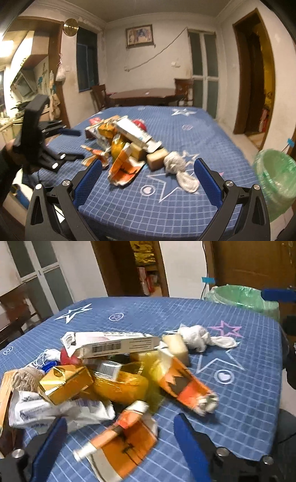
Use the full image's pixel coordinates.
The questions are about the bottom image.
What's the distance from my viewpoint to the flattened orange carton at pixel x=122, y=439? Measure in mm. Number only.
145
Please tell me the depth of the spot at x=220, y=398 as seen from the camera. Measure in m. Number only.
0.204
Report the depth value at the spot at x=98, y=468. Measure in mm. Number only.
130
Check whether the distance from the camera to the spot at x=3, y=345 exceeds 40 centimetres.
Yes.
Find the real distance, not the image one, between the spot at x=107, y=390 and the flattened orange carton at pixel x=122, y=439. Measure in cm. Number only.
5.4
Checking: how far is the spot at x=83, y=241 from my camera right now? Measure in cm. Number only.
173.1
